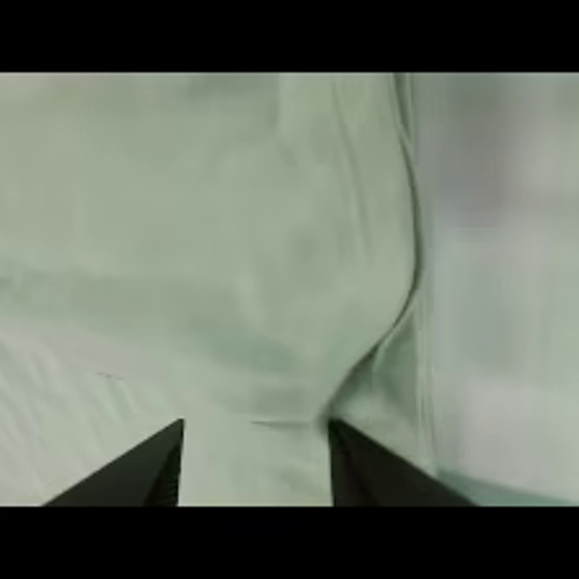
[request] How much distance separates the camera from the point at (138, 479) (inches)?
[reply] Roughly 5.6 inches.
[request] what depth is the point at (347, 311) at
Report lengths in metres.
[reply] Roughly 0.211 metres.
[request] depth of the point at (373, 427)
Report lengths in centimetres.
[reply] Roughly 23.0 centimetres.
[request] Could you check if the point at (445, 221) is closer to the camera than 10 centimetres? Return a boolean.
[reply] False
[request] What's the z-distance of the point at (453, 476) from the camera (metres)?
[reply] Roughly 0.220 metres.
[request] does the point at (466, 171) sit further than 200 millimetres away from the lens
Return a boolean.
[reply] False
